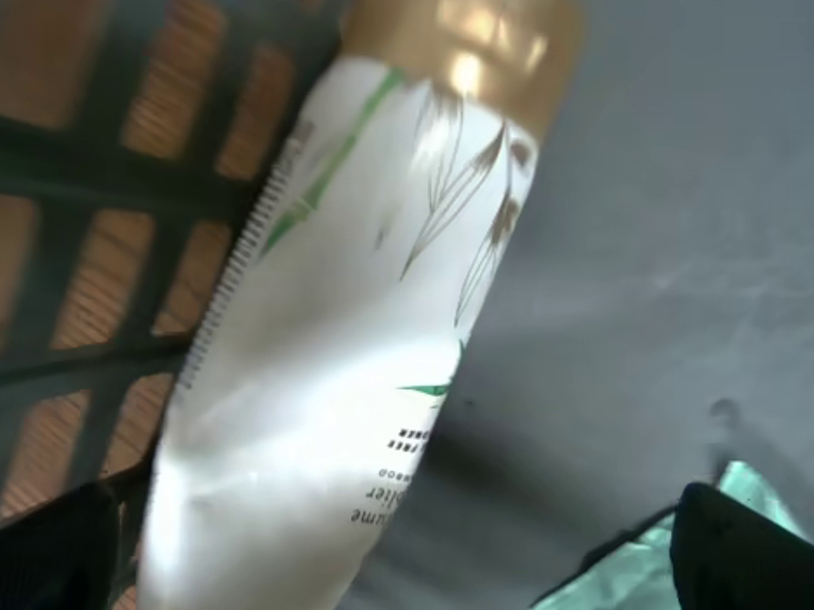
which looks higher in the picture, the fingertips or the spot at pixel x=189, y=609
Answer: the fingertips
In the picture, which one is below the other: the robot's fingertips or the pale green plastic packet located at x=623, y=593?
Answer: the pale green plastic packet located at x=623, y=593
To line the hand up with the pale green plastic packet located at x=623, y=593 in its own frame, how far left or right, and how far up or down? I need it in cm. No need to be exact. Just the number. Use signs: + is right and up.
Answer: [6, -5]
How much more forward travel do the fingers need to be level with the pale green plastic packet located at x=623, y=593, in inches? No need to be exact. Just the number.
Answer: 1
